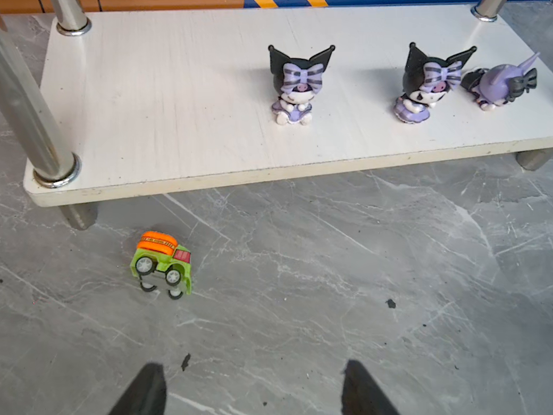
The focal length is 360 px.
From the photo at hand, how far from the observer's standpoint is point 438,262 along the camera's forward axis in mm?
332

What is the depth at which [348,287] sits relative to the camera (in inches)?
12.08

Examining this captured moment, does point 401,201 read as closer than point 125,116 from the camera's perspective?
No

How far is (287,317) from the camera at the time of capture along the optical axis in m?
0.286

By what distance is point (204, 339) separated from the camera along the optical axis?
10.57 inches

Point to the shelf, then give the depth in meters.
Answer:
(176, 107), 0.287 meters

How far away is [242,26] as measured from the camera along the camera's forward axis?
353 millimetres

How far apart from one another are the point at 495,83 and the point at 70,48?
377 millimetres

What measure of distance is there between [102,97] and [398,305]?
0.290 meters

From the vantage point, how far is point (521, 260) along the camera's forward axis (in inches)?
13.67

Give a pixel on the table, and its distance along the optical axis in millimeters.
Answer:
[475,308], 317 millimeters

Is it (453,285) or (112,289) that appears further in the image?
(453,285)

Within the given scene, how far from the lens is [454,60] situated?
0.277 m

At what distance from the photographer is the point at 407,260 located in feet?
1.076

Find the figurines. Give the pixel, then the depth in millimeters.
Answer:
(300, 85), 264 millimeters

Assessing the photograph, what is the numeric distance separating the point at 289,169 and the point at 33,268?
212mm

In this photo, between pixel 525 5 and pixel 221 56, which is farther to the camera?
pixel 525 5

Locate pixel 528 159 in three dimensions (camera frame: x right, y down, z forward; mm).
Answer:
(269, -50, 400)

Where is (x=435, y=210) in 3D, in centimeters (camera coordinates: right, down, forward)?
(15.3, 0.2, 36.0)
